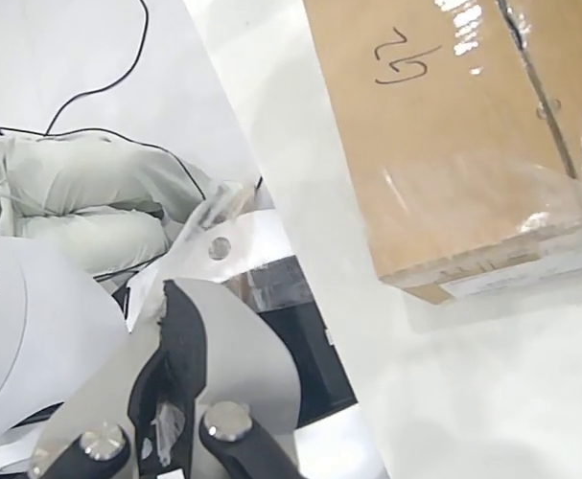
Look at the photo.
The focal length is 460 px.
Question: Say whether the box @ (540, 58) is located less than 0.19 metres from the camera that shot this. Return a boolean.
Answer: False

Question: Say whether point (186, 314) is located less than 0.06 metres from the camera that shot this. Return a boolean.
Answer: False

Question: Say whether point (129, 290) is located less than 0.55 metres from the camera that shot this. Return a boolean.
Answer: False

